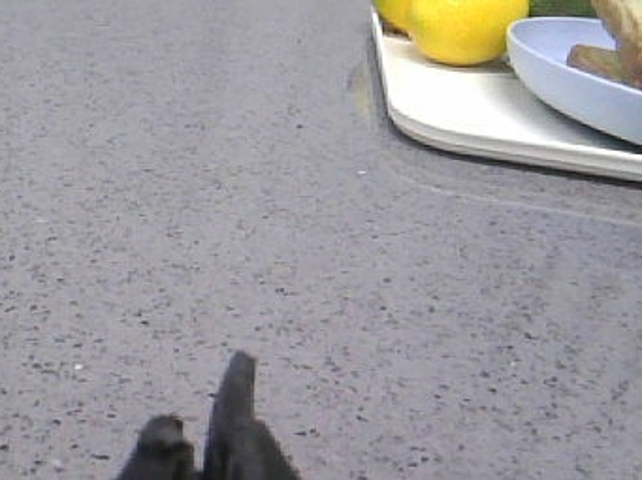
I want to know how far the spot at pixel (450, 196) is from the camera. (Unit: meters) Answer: approx. 0.397 m
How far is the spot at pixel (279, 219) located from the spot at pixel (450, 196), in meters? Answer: approx. 0.087 m
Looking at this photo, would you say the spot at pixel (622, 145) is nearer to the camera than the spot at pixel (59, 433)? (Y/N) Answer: N
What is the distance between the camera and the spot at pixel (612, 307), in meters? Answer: approx. 0.331 m
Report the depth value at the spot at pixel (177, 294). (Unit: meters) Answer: approx. 0.284 m
